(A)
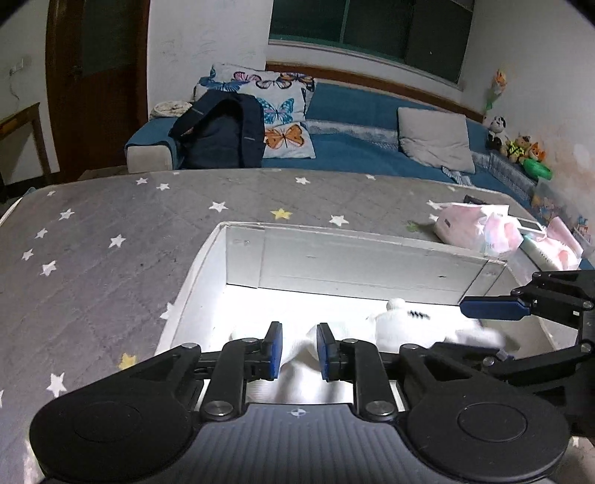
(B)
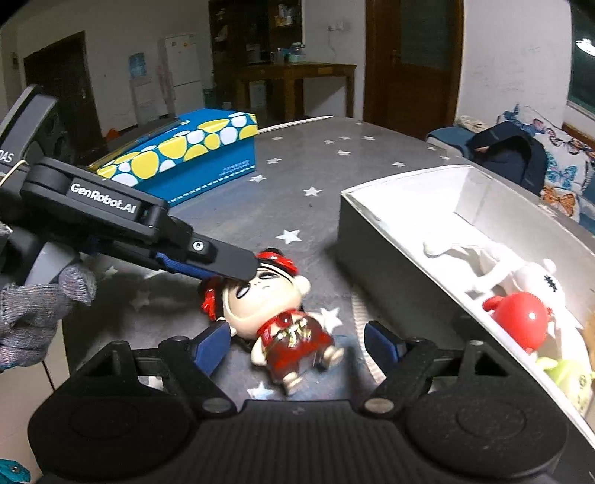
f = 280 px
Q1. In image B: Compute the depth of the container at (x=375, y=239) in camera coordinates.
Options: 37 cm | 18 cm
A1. 18 cm

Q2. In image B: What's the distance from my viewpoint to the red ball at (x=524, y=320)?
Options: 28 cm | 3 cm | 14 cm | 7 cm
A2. 14 cm

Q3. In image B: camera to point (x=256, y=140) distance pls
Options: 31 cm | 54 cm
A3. 54 cm

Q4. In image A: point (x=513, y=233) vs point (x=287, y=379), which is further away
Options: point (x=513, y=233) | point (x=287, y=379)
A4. point (x=513, y=233)

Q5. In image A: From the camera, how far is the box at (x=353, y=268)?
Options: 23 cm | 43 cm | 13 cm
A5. 23 cm

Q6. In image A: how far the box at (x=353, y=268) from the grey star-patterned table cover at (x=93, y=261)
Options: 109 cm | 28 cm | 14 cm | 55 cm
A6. 28 cm

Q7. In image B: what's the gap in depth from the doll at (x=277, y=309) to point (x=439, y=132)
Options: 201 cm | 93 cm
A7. 93 cm

